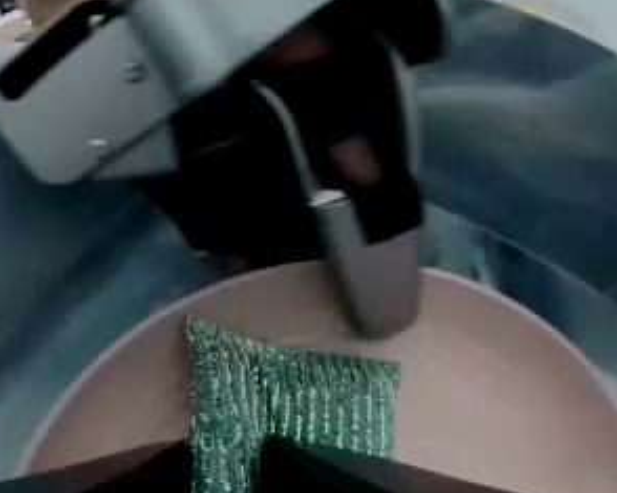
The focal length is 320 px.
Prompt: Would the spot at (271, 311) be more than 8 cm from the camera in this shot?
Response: Yep

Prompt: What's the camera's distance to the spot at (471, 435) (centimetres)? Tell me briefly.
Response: 12 cm.

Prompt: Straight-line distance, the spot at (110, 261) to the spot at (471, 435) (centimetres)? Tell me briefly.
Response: Around 20 cm, point to point.

